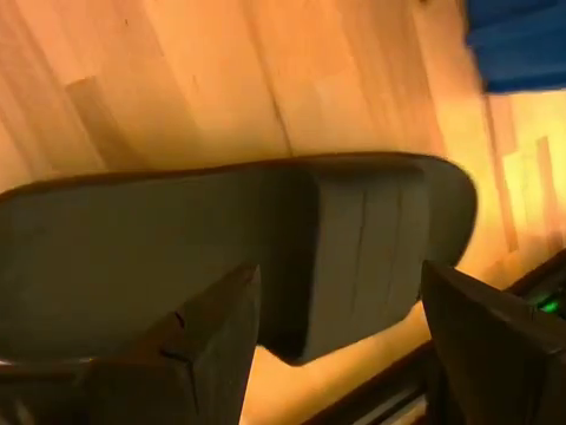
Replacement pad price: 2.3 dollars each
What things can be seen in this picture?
A long dark tray-like object with a rounded end, a dark block, a wooden surface, part of a blue object, a small green glow and dark gripper fingers.
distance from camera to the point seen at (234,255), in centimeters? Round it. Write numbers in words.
Nineteen centimetres
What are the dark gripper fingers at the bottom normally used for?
They are used for grasping and holding objects.
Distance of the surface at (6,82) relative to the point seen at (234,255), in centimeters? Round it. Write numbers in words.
Eleven centimetres
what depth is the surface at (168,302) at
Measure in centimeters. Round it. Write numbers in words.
Eighteen centimetres
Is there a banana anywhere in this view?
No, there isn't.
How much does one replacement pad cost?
One replacement pad costs 2.3 dollars.
